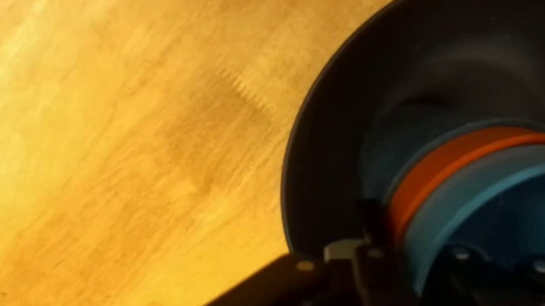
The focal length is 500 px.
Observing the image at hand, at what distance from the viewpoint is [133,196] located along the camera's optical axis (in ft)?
0.884

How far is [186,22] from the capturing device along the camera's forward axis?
241mm

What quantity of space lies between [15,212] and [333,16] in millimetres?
199

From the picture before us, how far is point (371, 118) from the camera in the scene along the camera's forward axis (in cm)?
23.2

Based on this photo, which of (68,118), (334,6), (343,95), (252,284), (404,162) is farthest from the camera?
(68,118)

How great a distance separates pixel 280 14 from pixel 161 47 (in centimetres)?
6.0

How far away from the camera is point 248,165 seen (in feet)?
0.850

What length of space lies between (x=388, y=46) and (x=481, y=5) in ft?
0.120

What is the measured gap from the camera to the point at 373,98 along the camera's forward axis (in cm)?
22.3

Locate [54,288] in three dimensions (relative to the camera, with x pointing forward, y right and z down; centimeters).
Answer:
(29.0, -12.6, 7.9)

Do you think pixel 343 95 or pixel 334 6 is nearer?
pixel 343 95

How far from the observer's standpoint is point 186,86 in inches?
9.84

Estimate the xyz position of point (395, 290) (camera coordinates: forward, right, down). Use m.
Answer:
(0.101, 0.026, 0.029)

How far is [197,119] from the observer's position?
25.4 centimetres

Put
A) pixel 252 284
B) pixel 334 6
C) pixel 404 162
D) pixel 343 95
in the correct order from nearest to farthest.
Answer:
pixel 252 284 → pixel 404 162 → pixel 343 95 → pixel 334 6

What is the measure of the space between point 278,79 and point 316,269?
14.3 centimetres

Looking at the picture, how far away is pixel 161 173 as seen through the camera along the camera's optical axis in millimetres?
264

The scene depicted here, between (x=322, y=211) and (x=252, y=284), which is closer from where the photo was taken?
(x=252, y=284)

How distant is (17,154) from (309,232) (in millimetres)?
162

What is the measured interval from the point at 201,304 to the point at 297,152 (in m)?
0.138

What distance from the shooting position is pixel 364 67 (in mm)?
200

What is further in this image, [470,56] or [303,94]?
[303,94]

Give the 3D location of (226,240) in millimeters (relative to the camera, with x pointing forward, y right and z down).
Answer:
(273, -25, 48)
